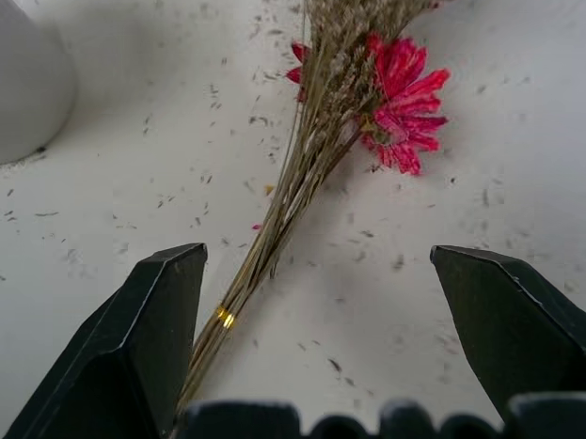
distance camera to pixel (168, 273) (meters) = 0.075
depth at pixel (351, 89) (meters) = 0.149
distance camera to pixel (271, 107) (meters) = 0.196
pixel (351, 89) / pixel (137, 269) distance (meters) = 0.112
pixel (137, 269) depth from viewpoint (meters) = 0.073
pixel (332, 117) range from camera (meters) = 0.151
